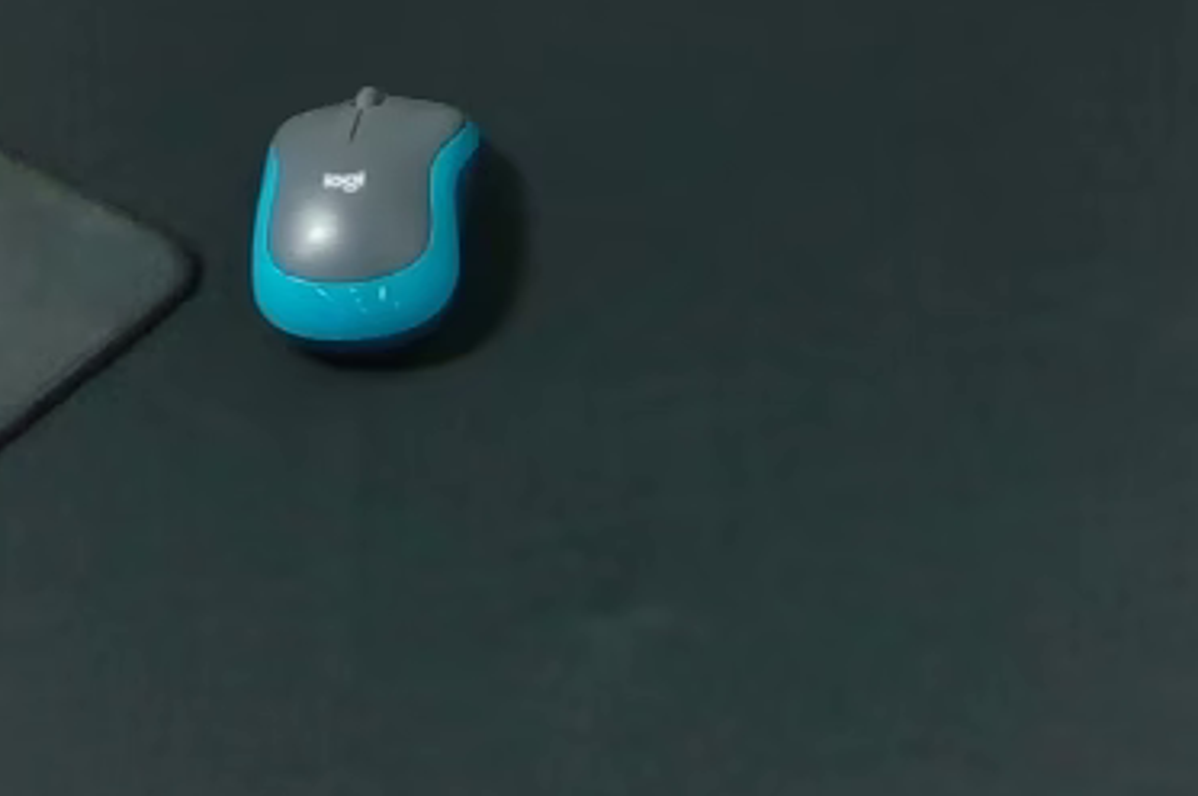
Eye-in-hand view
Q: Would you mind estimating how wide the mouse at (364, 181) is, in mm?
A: Around 55 mm.
